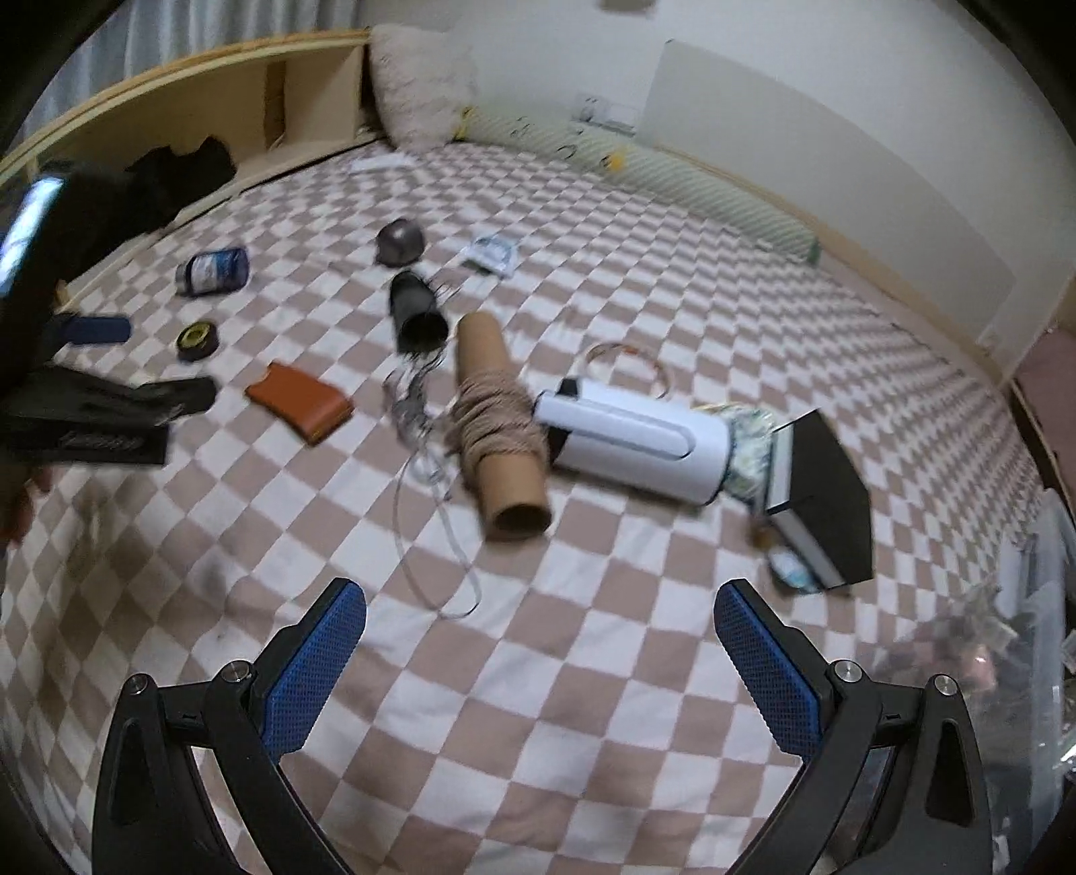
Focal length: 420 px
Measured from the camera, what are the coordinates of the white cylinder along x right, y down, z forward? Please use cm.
(5.2, -1.8, 26.5)
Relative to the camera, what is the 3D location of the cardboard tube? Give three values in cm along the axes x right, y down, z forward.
(-1.8, 1.4, 23.3)
